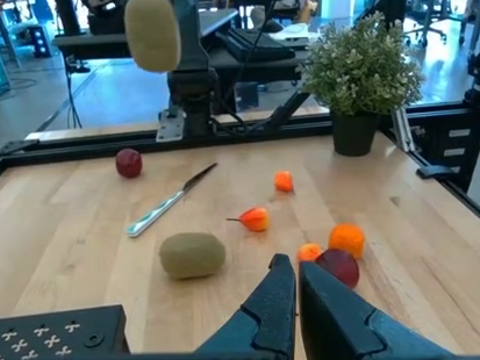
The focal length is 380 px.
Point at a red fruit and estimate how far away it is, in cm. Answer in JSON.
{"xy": [336, 260], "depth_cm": 36.6}
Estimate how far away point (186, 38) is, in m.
0.650
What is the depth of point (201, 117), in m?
0.718
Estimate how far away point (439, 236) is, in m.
0.456
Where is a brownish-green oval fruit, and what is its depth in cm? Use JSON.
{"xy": [191, 251], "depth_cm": 39.5}
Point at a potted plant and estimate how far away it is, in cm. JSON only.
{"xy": [364, 77], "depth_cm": 54.2}
